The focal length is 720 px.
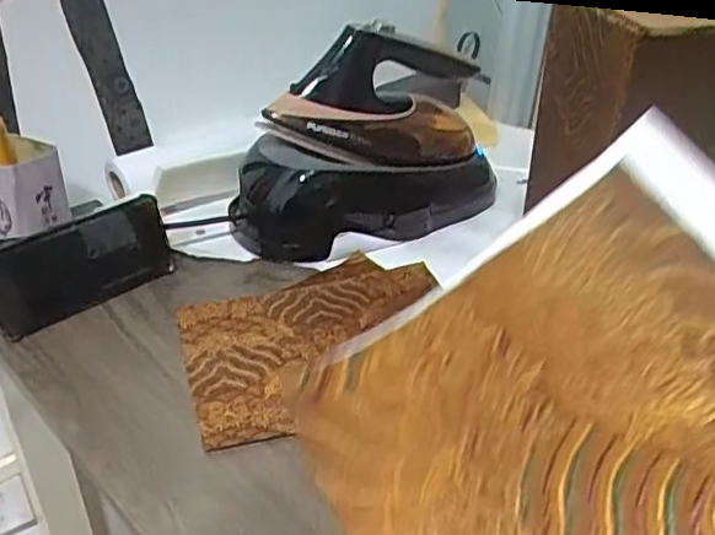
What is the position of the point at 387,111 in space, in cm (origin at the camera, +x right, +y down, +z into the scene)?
(3.1, -16.0, 73.3)

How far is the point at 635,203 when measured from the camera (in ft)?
0.696

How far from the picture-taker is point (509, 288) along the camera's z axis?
0.227 m

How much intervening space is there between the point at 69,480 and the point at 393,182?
604 millimetres

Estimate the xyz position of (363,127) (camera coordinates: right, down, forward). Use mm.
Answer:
(6, -144, 733)

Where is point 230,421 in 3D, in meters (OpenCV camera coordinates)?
(-0.094, 0.114, 0.529)

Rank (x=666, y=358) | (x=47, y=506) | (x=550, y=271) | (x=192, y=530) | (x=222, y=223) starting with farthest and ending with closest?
(x=47, y=506)
(x=222, y=223)
(x=192, y=530)
(x=550, y=271)
(x=666, y=358)

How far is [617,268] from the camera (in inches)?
8.33

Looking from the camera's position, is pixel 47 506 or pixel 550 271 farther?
pixel 47 506

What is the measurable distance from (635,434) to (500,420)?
38mm

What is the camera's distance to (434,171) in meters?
0.770

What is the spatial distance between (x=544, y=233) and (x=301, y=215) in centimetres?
55.2

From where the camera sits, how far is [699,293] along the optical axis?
19.5 cm

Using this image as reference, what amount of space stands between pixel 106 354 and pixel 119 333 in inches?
1.18

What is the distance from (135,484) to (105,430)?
0.062 m

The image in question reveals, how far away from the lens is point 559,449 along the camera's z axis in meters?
0.204

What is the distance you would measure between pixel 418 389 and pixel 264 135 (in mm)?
530

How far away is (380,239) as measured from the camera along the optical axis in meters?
0.736

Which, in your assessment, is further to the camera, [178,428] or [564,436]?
[178,428]

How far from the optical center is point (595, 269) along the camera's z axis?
21.4 cm

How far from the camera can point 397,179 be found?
0.754 meters

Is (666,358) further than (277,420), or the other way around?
(277,420)

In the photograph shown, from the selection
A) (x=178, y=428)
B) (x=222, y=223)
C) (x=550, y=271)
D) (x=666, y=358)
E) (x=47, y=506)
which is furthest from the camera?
(x=47, y=506)
